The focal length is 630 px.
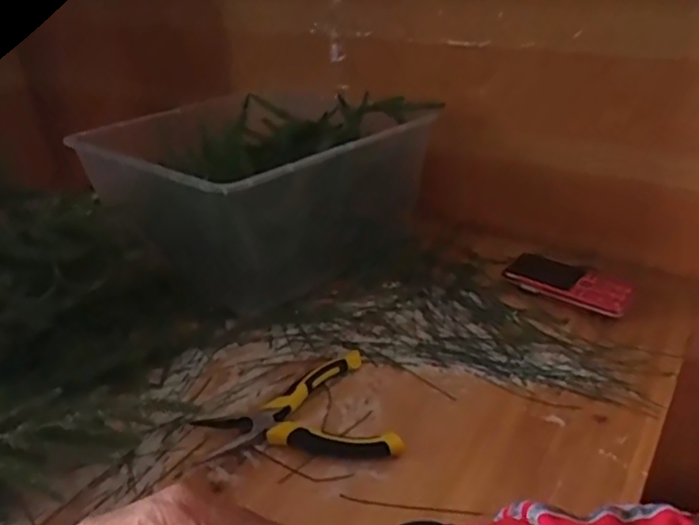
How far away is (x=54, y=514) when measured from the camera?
415 mm

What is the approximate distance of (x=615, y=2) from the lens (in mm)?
611

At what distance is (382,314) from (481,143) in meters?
0.333

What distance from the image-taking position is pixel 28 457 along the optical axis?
0.407m

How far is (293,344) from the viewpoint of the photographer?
0.568 meters

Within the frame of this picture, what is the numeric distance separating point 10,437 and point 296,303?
0.282m

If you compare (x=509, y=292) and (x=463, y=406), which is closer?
(x=463, y=406)

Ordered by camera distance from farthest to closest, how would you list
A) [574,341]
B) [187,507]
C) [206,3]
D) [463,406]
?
1. [206,3]
2. [574,341]
3. [463,406]
4. [187,507]

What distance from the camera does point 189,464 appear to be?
449mm

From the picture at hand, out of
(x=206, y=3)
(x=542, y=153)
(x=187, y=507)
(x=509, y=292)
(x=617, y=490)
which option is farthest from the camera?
(x=206, y=3)

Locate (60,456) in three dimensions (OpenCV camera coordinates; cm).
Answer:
(-19.2, 12.9, 41.7)

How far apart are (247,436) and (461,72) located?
1.663ft

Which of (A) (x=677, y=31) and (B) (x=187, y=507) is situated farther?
(A) (x=677, y=31)

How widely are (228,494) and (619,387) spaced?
31.0 cm

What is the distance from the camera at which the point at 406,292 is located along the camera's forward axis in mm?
638

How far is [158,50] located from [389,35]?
0.392 metres

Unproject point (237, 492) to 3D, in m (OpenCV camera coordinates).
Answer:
(-0.076, 0.156, 0.427)

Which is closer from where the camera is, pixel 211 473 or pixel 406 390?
pixel 211 473

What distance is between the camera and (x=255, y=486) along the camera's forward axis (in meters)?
0.429

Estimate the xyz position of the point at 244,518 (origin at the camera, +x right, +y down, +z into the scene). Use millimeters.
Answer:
(-49, 119, 292)

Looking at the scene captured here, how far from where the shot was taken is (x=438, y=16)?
0.718 m

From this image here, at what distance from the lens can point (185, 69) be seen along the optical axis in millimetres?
967

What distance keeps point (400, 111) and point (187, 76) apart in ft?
1.394
